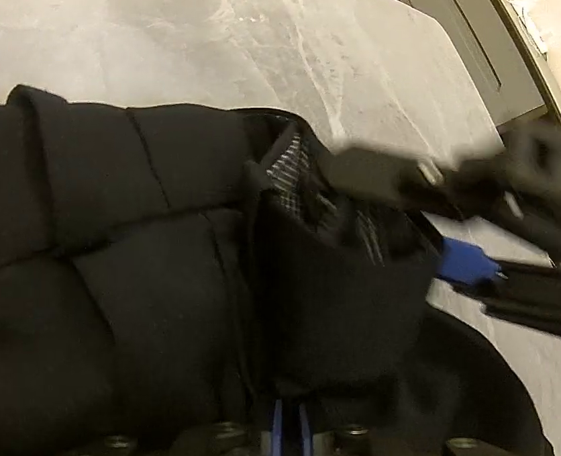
front-most of the spot at (x=360, y=10), the spot at (x=278, y=100) = spot at (x=278, y=100)
sensor-to-spot at (x=480, y=135) distance (cm) = 45.6
farther from camera (the spot at (x=517, y=57) vs the spot at (x=221, y=46)) = spot at (x=517, y=57)
